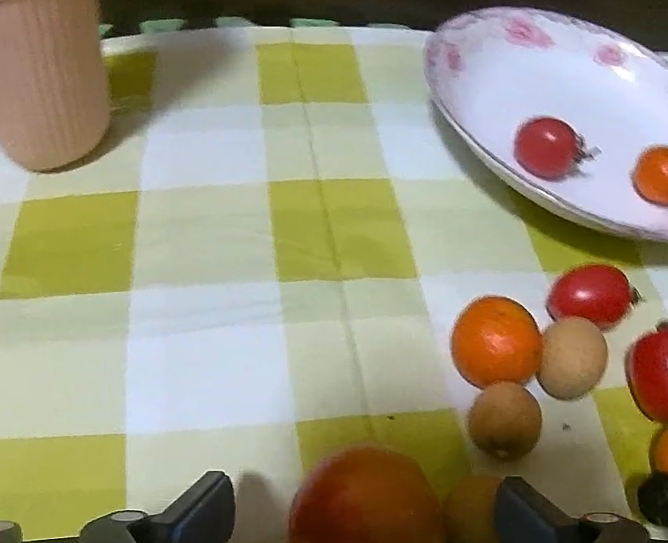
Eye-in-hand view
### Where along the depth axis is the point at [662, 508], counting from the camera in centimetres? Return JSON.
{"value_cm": 16.5}

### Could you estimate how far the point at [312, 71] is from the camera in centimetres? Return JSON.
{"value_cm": 32.0}

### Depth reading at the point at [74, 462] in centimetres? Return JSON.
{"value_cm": 17.5}

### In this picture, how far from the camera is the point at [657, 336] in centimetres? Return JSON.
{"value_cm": 20.3}

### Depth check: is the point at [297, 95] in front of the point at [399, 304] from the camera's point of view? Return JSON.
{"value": false}

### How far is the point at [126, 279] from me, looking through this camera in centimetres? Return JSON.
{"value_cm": 22.3}

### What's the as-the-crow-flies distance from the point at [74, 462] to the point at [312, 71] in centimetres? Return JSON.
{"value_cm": 23.5}

